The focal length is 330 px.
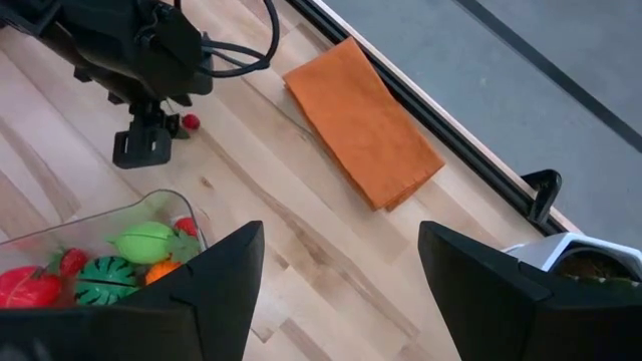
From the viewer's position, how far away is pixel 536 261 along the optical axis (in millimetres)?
327

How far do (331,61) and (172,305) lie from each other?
1.474 ft

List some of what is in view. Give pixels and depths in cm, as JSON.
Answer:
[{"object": "flat orange cloth", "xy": [363, 120], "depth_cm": 46.0}, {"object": "small red cherry", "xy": [189, 123], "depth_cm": 44.3}]

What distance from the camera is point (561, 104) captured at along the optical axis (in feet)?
4.95

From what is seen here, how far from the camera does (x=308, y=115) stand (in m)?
0.45

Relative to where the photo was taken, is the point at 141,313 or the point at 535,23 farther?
the point at 535,23

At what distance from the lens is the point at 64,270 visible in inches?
14.60

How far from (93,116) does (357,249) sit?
0.40 meters

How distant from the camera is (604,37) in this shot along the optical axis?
160.7 centimetres

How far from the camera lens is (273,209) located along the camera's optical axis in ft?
1.43

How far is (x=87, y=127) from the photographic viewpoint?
438mm

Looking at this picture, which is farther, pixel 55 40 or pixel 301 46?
pixel 301 46

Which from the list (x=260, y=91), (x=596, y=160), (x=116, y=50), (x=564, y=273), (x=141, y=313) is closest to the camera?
(x=141, y=313)

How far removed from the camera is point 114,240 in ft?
1.23

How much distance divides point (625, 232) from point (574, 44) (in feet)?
3.00

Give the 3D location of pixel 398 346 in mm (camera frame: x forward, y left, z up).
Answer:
(409, -98, -209)

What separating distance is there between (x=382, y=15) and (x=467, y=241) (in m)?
1.66

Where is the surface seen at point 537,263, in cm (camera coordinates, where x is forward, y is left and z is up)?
(32.3, -21.5, -8.2)
